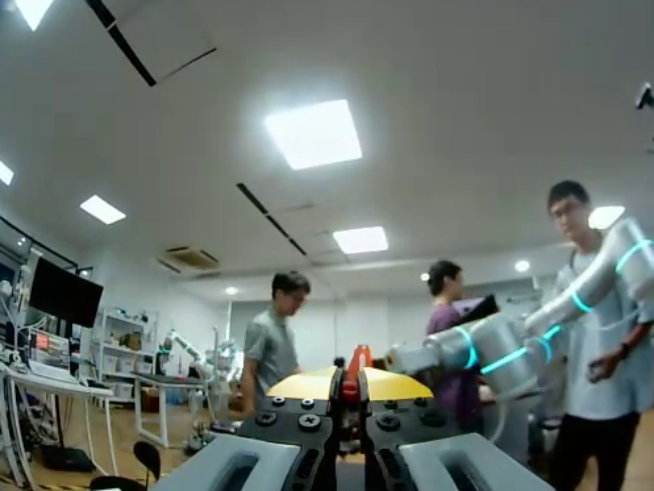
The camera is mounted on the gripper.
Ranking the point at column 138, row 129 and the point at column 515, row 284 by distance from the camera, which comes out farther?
point at column 515, row 284

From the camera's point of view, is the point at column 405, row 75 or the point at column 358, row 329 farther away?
point at column 358, row 329

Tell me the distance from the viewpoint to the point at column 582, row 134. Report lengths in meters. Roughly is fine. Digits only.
1.5

